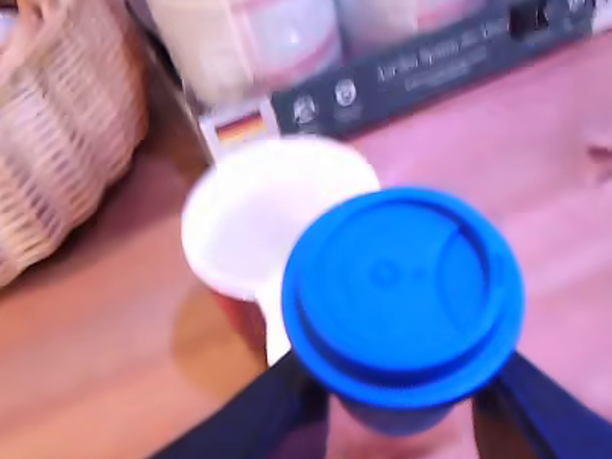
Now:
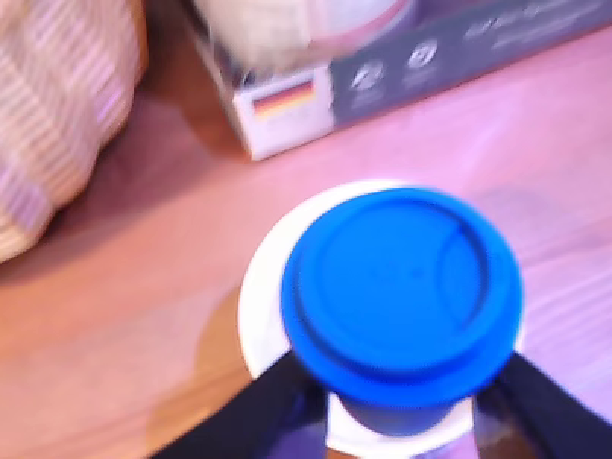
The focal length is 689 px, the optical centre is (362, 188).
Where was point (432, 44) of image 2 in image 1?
[350, 83]
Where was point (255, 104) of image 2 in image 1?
[218, 131]
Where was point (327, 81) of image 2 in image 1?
[272, 113]
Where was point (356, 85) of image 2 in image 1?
[297, 119]
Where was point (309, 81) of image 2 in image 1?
[257, 112]
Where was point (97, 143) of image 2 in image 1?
[104, 175]
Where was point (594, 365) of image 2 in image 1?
hidden
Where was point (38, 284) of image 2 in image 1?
[54, 284]
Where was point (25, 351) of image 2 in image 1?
[39, 330]
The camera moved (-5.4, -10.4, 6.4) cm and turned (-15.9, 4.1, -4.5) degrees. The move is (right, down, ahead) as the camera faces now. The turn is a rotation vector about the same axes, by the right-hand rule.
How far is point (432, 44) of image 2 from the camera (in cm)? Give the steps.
In image 1: (350, 83)
Lens distortion: small
Corrected for the turn = (350, 83) rotated by (15.9, -4.1, 4.5) degrees = (314, -130)
Shift in y = -130 − 44 = -174 px
Pixels from centre = -130 − 188 = -318 px
Depth = (focal length × move down − pixels from centre × move ahead) ÷ shift = (689 × (-10.4) − (-318) × 6.4) ÷ (-174) = (-7165.6 − (-2035.2)) ÷ (-174) = -5130.4 ÷ (-174) = 29.5 cm
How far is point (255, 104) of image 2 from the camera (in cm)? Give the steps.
In image 1: (218, 131)
Lens distortion: small
Corrected for the turn = (218, 131) rotated by (15.9, -4.1, 4.5) degrees = (167, -89)
Shift in y = -89 − 104 = -193 px
Pixels from centre = -89 − 188 = -277 px
Depth = (focal length × move down − pixels from centre × move ahead) ÷ shift = (689 × (-10.4) − (-277) × 6.4) ÷ (-193) = (-7165.6 − (-1772.8)) ÷ (-193) = -5392.8 ÷ (-193) = 27.9 cm
